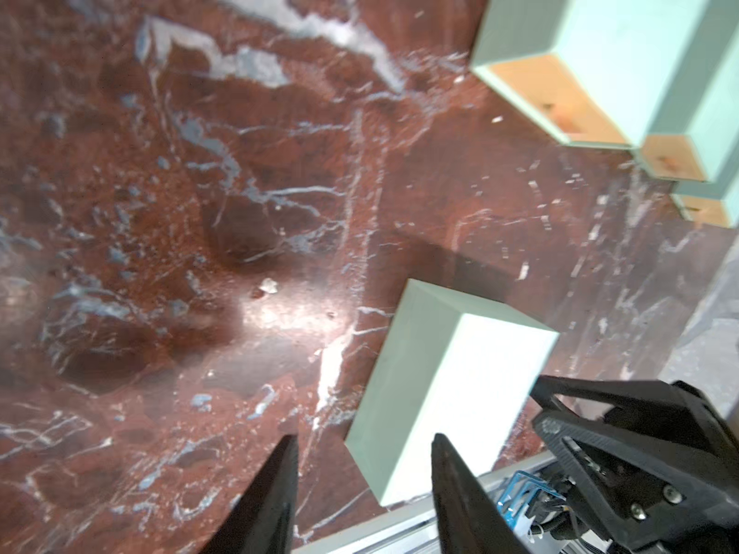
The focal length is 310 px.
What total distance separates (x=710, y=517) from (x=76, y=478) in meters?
0.266

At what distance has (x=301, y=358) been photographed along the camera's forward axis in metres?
0.134

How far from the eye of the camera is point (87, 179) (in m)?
0.078

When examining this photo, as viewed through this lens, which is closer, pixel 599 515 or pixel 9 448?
pixel 9 448

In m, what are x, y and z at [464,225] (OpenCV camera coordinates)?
(0.048, -0.024, 0.160)

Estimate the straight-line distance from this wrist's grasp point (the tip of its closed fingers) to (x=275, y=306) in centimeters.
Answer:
5.7

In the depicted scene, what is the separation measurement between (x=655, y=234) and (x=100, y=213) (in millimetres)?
427

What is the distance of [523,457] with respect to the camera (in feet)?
1.103

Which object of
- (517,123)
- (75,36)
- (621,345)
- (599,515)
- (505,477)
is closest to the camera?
(75,36)

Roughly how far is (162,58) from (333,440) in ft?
0.530

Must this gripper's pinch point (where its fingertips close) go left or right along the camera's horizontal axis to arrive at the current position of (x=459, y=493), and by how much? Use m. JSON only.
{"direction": "right", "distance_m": 0.022}

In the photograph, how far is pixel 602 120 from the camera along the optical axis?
0.137 m

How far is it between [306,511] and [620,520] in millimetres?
171

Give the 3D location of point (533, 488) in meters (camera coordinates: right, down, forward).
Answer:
(0.186, 0.225, 0.358)

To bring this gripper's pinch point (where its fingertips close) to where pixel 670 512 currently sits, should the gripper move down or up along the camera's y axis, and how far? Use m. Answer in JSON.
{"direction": "down", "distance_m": 0.060}

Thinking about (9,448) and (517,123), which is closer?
(9,448)

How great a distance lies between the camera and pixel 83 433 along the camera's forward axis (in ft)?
0.321

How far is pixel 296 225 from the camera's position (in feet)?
0.367

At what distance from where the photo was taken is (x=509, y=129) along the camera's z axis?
15.3cm

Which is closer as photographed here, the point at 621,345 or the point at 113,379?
the point at 113,379

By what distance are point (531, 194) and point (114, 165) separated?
0.190m

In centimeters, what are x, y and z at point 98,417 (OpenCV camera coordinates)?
(-8.8, 4.2, 9.9)

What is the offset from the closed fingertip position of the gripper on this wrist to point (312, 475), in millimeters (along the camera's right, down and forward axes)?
(-29, 48, 69)

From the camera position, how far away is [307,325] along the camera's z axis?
12.9 cm

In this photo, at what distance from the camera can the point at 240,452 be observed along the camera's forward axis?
134 millimetres

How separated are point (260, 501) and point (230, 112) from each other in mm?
95

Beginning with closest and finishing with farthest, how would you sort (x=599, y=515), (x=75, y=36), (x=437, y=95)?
(x=75, y=36)
(x=437, y=95)
(x=599, y=515)
